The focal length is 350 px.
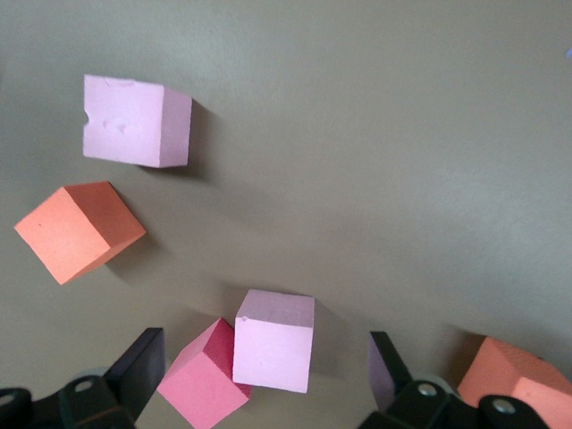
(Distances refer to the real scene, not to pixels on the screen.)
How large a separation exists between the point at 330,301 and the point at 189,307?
141 mm

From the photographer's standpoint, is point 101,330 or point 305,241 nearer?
point 305,241

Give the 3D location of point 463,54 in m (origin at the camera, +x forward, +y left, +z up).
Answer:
(0.279, -0.142, 0.134)

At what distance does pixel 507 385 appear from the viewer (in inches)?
10.82

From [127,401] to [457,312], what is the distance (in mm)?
293

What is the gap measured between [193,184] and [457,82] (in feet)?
0.80

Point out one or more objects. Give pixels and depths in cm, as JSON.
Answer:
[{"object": "pink cube", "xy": [138, 121], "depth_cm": 25.7}]

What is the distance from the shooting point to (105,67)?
311 millimetres

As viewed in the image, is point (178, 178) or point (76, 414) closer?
point (76, 414)

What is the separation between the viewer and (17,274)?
0.36 meters

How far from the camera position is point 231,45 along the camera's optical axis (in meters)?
0.30

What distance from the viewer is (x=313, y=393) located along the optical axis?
35.0cm

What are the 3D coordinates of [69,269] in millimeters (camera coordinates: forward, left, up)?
(285, 182, -42)

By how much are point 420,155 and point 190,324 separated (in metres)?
0.27

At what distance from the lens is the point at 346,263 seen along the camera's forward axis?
0.32 m

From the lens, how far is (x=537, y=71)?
0.906ft

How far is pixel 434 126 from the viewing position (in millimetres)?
292

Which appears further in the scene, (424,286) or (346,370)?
(346,370)
